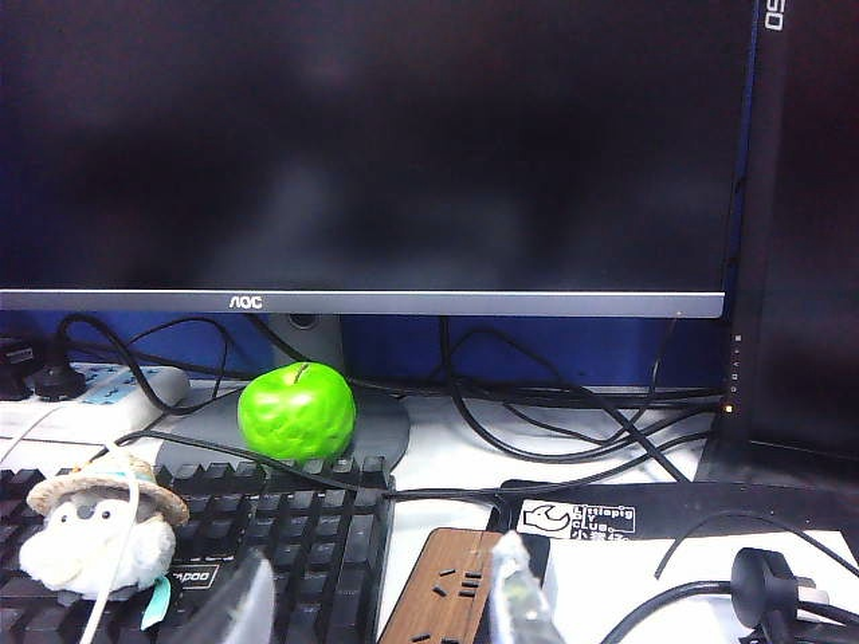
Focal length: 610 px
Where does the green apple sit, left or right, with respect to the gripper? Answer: Left.
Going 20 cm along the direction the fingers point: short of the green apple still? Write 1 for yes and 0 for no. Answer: 1
